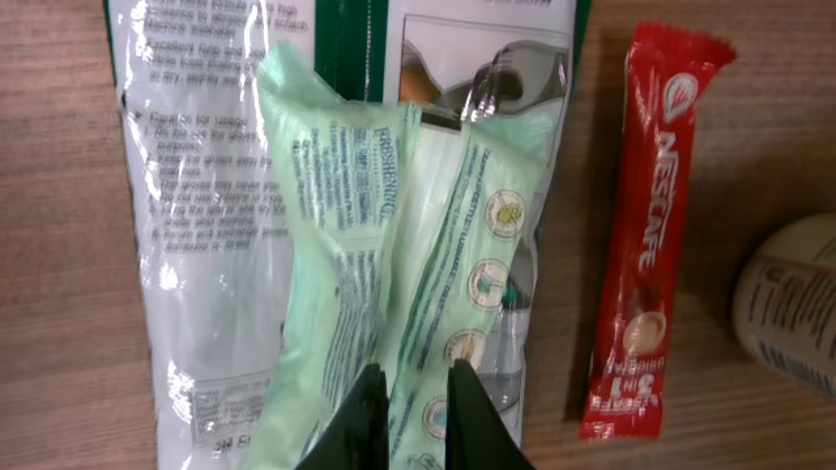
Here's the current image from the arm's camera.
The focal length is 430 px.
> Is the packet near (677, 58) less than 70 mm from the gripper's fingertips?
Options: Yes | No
No
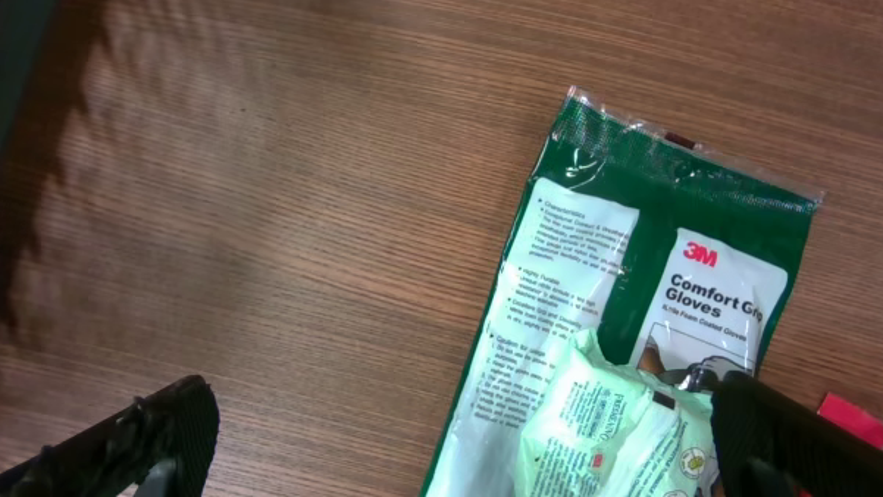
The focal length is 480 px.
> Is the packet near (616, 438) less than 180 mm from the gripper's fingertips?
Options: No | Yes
Yes
